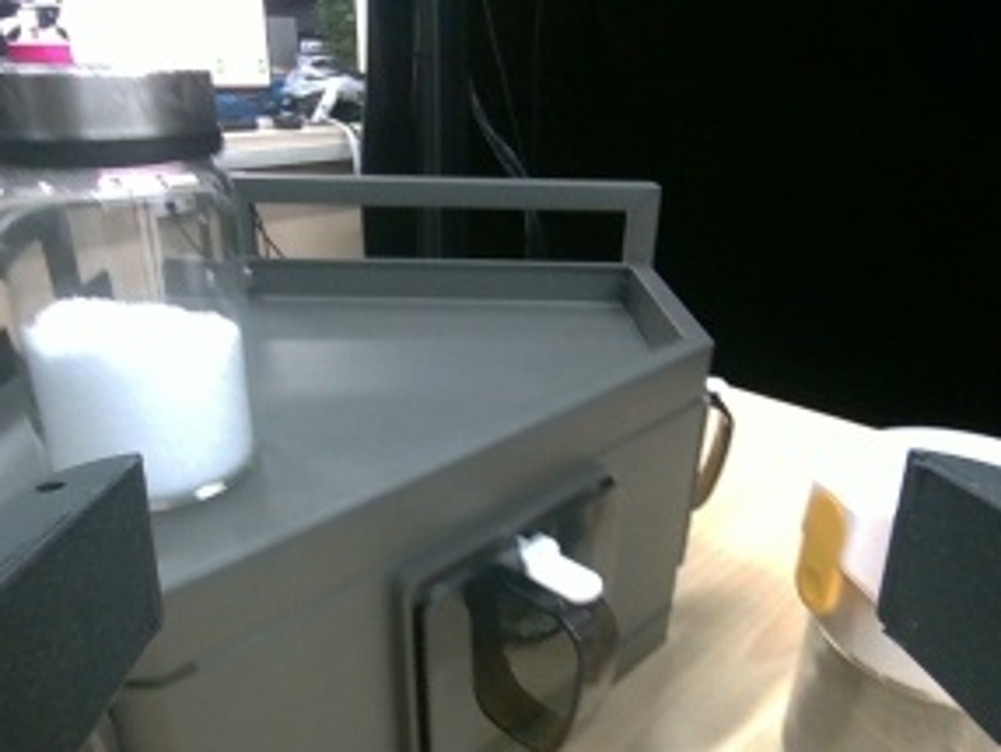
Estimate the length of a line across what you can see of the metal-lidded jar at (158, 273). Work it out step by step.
True size ≈ 5.1 cm
Edge pixels: (12, 297), (240, 260)
Size in pixels = √((240 - 12)² + (297 - 260)²) = 231 px
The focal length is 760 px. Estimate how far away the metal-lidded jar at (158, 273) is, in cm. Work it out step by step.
Depth = focal length · true size / size in pixels = 760 · 5.1 / 231 = 16.8 cm
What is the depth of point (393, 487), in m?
0.169
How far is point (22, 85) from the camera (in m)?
0.153
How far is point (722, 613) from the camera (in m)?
0.342
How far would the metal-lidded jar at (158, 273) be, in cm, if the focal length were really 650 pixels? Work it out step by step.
Depth = focal length · true size / size in pixels = 650 · 5.1 / 231 = 14.4 cm
